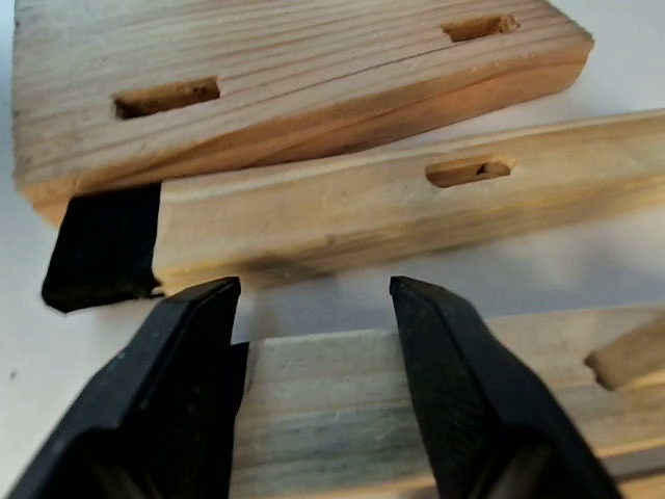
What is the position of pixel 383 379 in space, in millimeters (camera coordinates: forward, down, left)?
(86, 31, -15)

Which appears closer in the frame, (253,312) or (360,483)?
(360,483)

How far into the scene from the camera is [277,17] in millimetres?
132

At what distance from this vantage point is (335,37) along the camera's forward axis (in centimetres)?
12.8

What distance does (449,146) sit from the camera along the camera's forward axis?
4.49 inches

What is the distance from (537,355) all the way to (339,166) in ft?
0.268

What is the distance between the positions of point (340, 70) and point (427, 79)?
0.034 meters

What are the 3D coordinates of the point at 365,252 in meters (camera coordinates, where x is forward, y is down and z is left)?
(0.107, -0.005, -0.013)

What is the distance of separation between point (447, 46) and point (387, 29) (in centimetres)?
2.6

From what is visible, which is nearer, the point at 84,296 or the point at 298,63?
the point at 84,296

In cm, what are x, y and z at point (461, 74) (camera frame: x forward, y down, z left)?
(12.5, -7.6, -5.3)

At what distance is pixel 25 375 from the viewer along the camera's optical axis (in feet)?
0.308

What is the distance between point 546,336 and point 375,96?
0.319ft

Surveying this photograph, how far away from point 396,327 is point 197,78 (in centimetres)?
11.2

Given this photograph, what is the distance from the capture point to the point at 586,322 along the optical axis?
8.8cm

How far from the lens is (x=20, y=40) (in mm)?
119

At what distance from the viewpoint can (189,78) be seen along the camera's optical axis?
0.376ft

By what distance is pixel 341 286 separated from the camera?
0.367 feet

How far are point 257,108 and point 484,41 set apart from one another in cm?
10.3

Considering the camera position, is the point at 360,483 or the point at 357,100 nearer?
the point at 360,483

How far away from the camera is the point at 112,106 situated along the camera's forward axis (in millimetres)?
108
